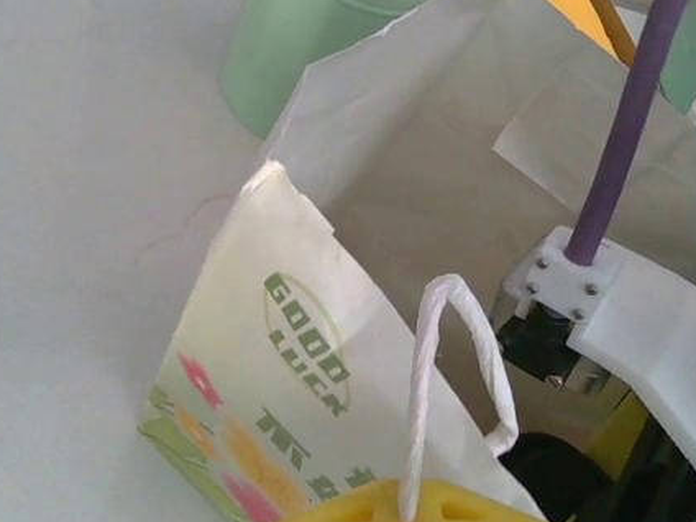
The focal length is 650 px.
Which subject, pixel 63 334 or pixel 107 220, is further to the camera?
pixel 107 220

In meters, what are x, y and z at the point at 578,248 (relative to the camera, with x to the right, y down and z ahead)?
(0.064, -0.003, 0.174)

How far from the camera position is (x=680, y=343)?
174 mm

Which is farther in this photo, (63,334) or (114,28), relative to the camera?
(114,28)

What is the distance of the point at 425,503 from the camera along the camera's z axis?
8.1cm

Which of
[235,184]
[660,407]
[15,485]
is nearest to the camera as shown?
[660,407]

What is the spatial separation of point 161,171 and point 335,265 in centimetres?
30.5

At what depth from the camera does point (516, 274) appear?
7.23 inches

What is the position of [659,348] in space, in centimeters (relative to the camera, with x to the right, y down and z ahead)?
(8.5, 2.4, 16.9)

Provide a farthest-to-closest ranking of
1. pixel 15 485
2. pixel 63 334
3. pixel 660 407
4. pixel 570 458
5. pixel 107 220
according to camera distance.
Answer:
pixel 107 220
pixel 63 334
pixel 15 485
pixel 570 458
pixel 660 407

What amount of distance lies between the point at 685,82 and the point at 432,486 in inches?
27.50

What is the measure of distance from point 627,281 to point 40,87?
14.57 inches

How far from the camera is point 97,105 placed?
0.419 m

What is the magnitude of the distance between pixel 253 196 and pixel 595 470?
195 mm

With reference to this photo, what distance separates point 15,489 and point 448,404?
27.0cm

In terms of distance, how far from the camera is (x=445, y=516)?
8.0cm

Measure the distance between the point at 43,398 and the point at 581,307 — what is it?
0.278m

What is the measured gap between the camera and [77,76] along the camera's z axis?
42.3 cm

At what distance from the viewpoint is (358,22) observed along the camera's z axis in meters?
0.357

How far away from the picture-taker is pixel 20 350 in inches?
13.44

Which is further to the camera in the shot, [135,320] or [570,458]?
[135,320]

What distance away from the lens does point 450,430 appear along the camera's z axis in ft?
0.422

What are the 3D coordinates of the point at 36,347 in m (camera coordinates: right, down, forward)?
(-0.161, 0.045, 0.345)
